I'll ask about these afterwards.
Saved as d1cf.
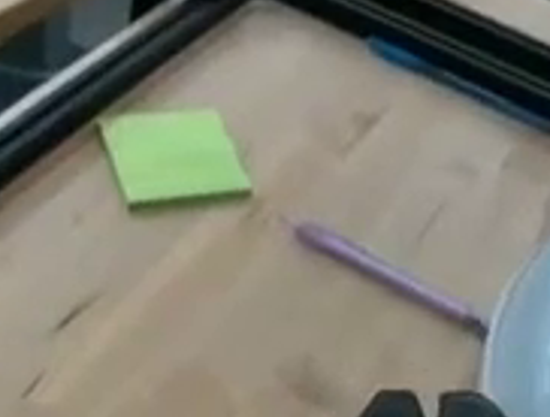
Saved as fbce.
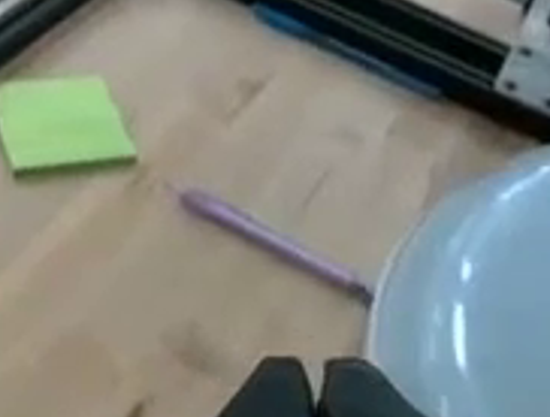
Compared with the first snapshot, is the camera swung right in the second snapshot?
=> yes
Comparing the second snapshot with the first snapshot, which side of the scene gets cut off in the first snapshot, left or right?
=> right
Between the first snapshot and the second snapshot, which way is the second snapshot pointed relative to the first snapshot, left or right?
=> right
